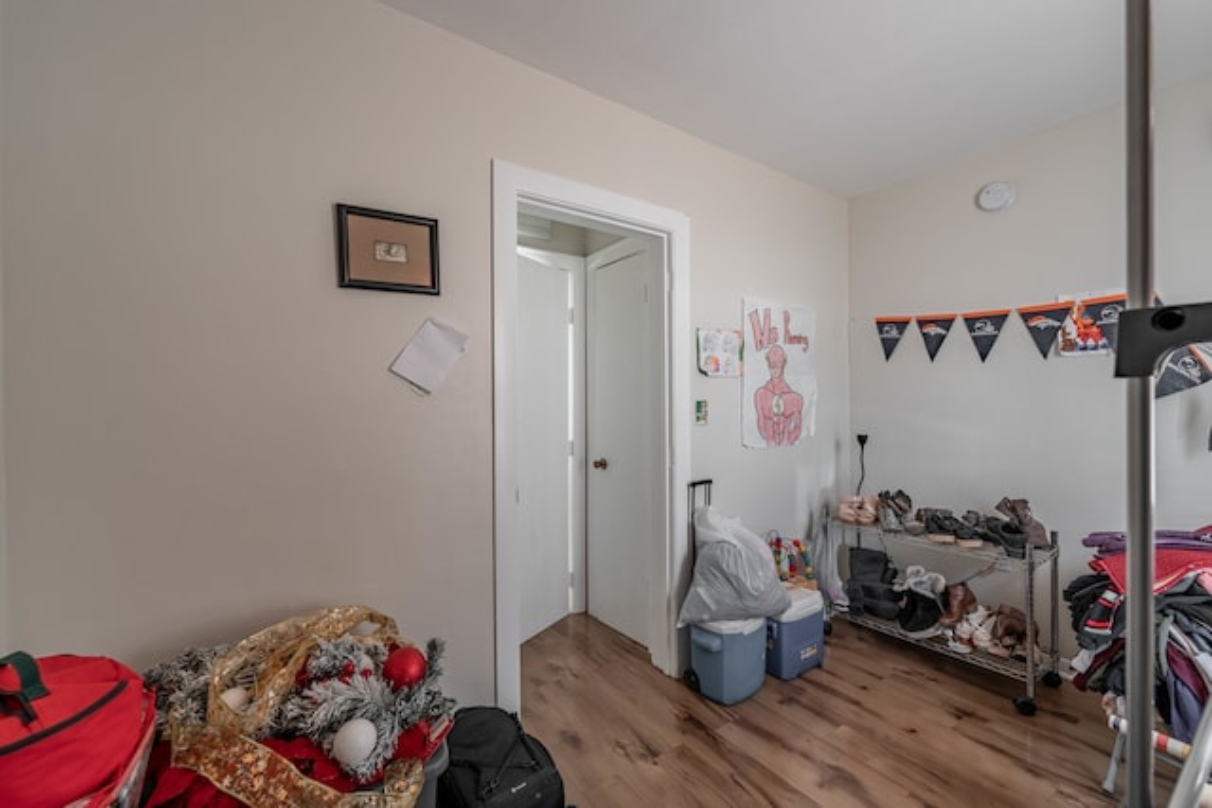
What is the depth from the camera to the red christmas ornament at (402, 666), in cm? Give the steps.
Edge pixels: (383, 667), (427, 667)
Physical size across the line of sight ≈ 10.3 cm
Size in pixels = 427 − 383 = 44 px
Focal length ≈ 500 px
Depth = focal length × physical size ÷ size in pixels = 500 × 10.3 ÷ 44 = 117.0 cm
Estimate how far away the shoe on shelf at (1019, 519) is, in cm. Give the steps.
Edge pixels: (1003, 497), (1048, 546)
Physical size across the line of sight ≈ 29.8 cm
Size in pixels = √((1048 − 1003)² + (546 − 497)²) = 67 px
Depth = focal length × physical size ÷ size in pixels = 500 × 29.8 ÷ 67 = 222.4 cm
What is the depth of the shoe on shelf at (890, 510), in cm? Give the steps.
Edge pixels: (889, 490), (889, 530)
Physical size across the line of sight ≈ 20.7 cm
Size in pixels = 530 − 490 = 40 px
Depth = focal length × physical size ÷ size in pixels = 500 × 20.7 ÷ 40 = 258.8 cm
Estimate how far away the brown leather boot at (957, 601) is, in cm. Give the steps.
Edge pixels: (954, 583), (954, 626)
Physical size across the line of sight ≈ 21.5 cm
Size in pixels = 626 − 583 = 43 px
Depth = focal length × physical size ÷ size in pixels = 500 × 21.5 ÷ 43 = 250.0 cm
